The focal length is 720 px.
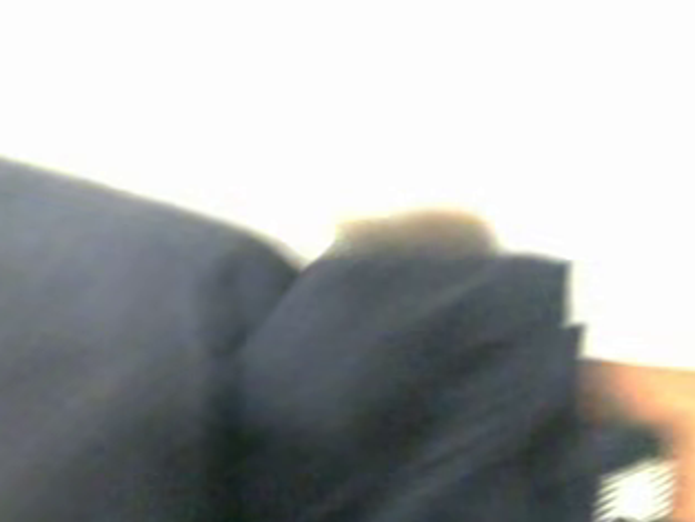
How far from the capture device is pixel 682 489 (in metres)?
0.270

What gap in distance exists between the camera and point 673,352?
300 millimetres

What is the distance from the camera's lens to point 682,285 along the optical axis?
11.82 inches

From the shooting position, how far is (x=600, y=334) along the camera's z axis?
0.302 metres
